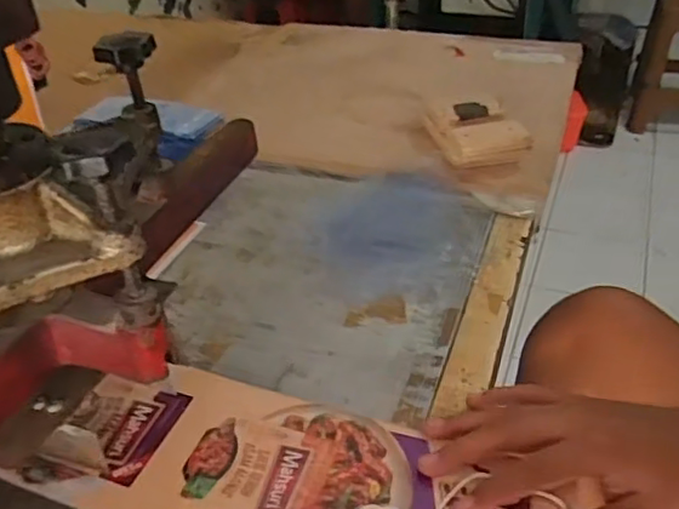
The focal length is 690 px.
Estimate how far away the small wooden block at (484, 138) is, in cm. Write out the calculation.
Endpoints: (432, 140), (526, 129)
True size: about 10.4 cm
Size in the image = sqrt((526 - 432)^2 + (140 - 129)^2) = 95 px
Distance = focal length * true size / size in the image = 690 * 10.4 / 95 = 75.5 cm
